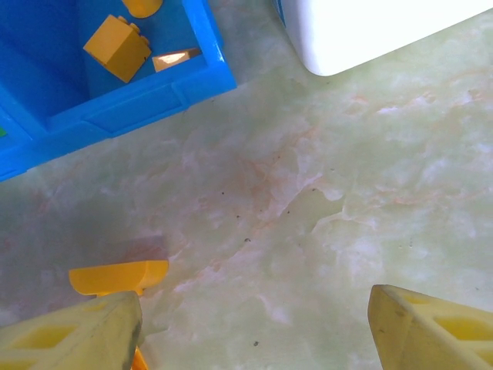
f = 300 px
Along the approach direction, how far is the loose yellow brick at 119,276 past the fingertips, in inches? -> 4 inches
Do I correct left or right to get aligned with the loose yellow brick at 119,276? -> Left
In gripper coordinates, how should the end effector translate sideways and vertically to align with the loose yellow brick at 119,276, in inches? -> Left 4 inches, down 3 inches
